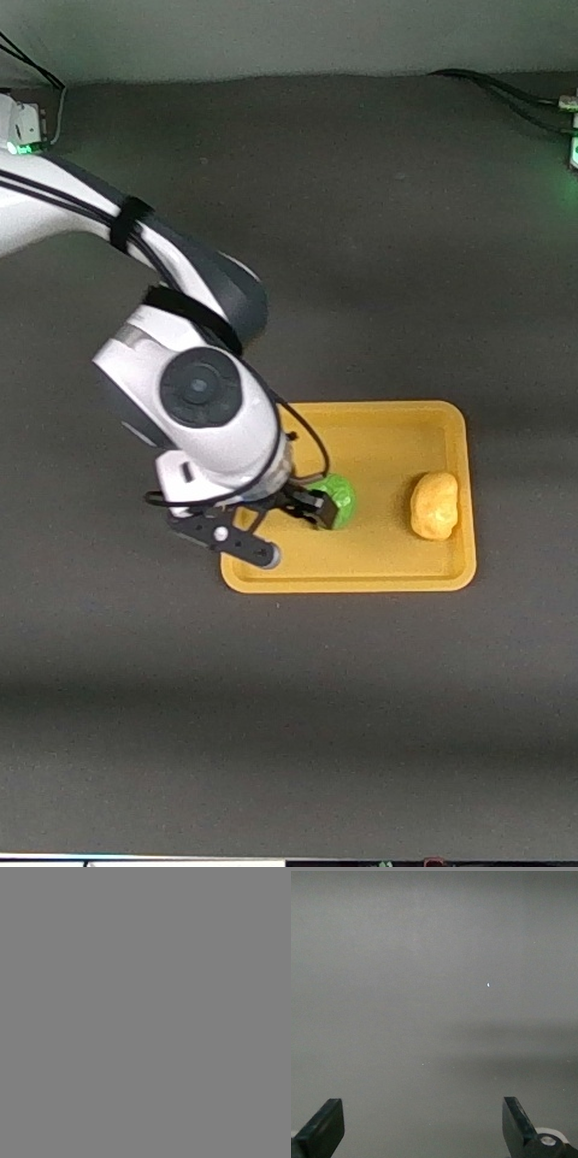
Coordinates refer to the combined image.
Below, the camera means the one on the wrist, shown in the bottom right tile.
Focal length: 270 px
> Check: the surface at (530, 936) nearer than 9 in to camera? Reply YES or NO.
NO.
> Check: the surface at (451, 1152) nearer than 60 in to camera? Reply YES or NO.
YES.
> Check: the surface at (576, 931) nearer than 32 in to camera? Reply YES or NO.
YES.
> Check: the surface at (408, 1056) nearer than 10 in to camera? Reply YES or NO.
NO.
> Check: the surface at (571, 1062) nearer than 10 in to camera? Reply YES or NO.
NO.
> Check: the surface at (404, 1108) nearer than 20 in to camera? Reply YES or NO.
NO.
